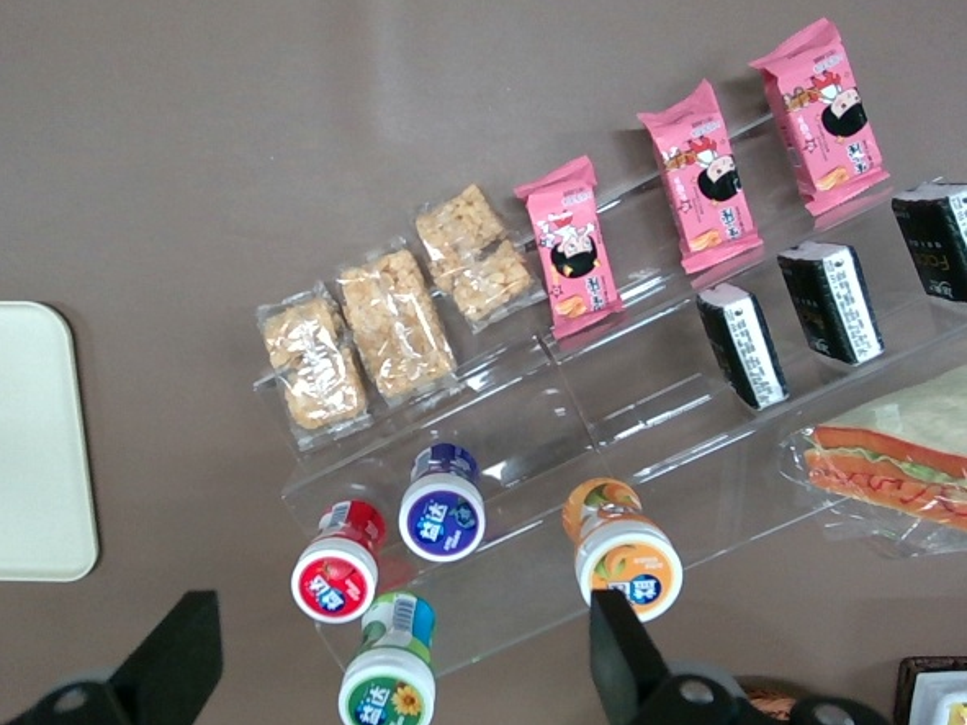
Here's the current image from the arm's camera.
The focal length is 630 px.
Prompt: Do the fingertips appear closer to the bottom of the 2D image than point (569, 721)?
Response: no

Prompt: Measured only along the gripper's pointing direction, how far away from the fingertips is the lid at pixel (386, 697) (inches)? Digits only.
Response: 7.2

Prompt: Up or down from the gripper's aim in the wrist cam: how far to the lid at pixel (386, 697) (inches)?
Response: 6.0 down

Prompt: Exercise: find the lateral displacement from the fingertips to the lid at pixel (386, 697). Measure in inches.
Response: 1.1 left

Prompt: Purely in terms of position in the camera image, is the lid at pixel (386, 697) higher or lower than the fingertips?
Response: lower

